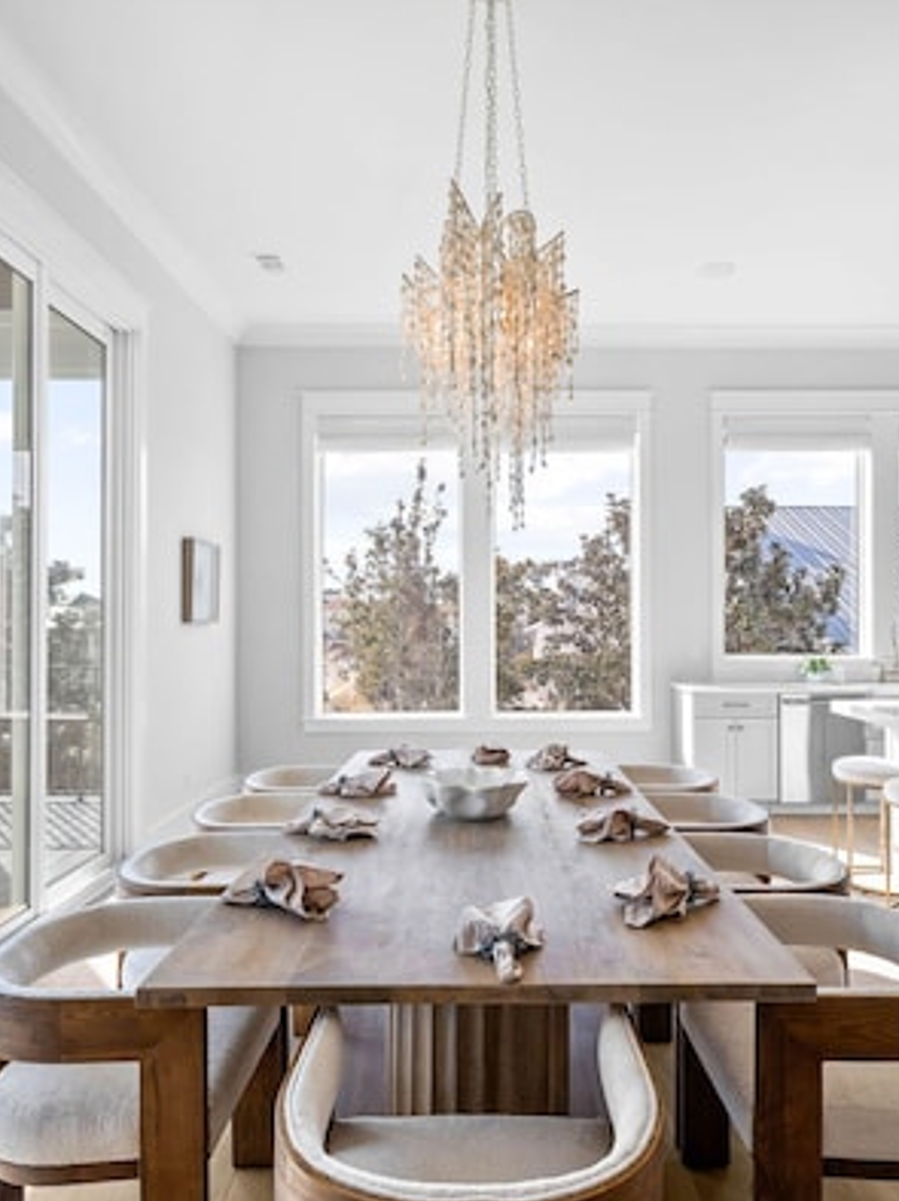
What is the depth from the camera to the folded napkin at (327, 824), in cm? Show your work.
Edge pixels: (293, 819), (379, 831)
Actual size across the view ≈ 21.0 cm
Size in pixels = √((379 - 293)² + (831 - 819)²) = 87 px
Focal length ≈ 910 px
Depth = focal length × actual size / size in pixels = 910 × 21.0 / 87 = 219.7 cm
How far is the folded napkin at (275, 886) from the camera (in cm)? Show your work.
Edge pixels: (234, 879), (339, 899)
Actual size across the view ≈ 19.5 cm
Size in pixels = √((339 - 234)² + (899 - 879)²) = 107 px
Depth = focal length × actual size / size in pixels = 910 × 19.5 / 107 = 165.8 cm
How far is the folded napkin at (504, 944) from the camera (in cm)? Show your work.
Edge pixels: (454, 939), (543, 939)
Actual size across the view ≈ 14.2 cm
Size in pixels = 543 - 454 = 89 px
Depth = focal length × actual size / size in pixels = 910 × 14.2 / 89 = 145.2 cm
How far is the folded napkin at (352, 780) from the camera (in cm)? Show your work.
Edge pixels: (319, 791), (395, 784)
Actual size across the view ≈ 22.9 cm
Size in pixels = √((395 - 319)² + (791 - 784)²) = 76 px
Depth = focal length × actual size / size in pixels = 910 × 22.9 / 76 = 274.2 cm
